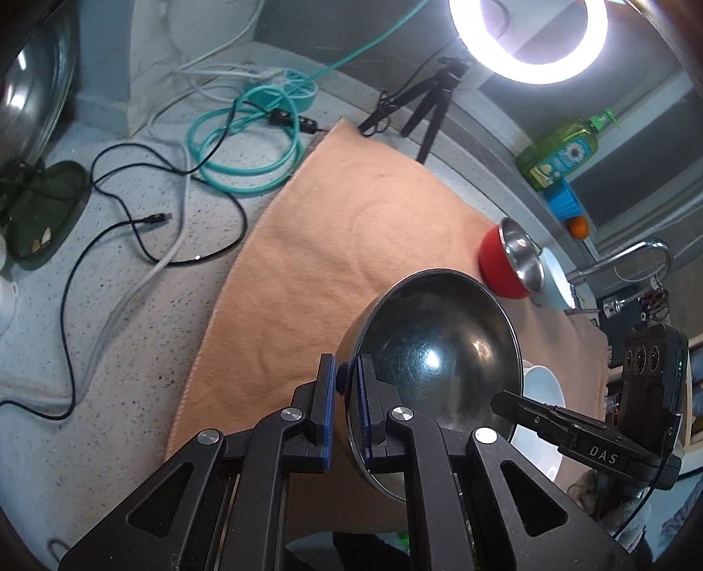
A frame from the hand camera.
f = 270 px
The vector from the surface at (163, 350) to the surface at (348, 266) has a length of 17.4cm.
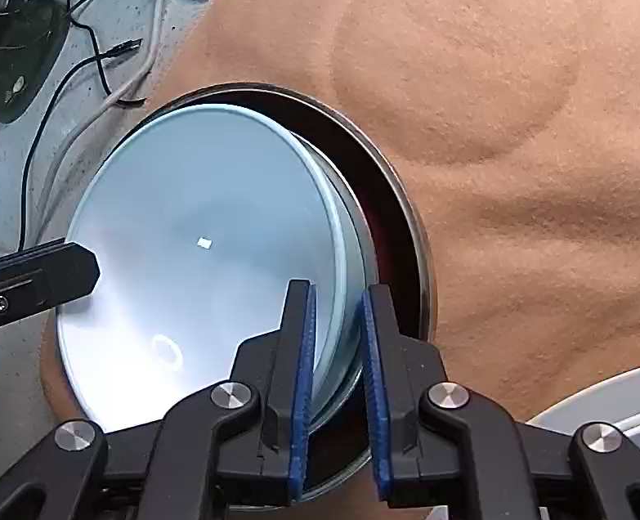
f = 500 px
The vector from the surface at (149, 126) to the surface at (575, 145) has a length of 16.1cm.
